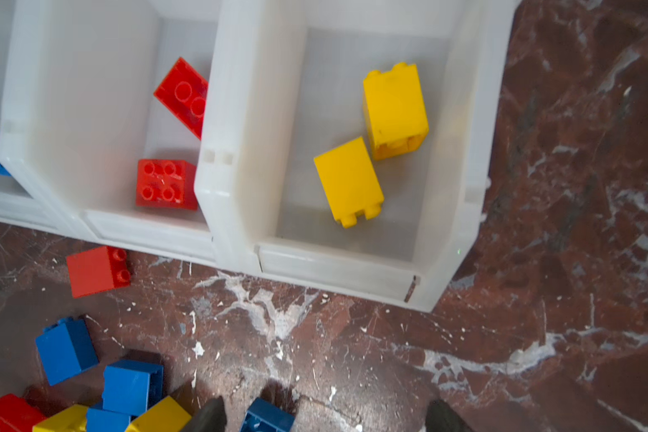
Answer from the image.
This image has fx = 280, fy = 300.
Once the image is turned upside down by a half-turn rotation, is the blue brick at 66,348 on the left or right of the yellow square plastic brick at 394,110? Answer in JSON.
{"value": "right"}
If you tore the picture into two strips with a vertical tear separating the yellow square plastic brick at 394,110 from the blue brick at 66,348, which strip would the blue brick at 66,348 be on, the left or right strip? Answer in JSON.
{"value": "left"}
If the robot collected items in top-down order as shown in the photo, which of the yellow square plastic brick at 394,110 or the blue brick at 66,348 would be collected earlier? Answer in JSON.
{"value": "the yellow square plastic brick"}
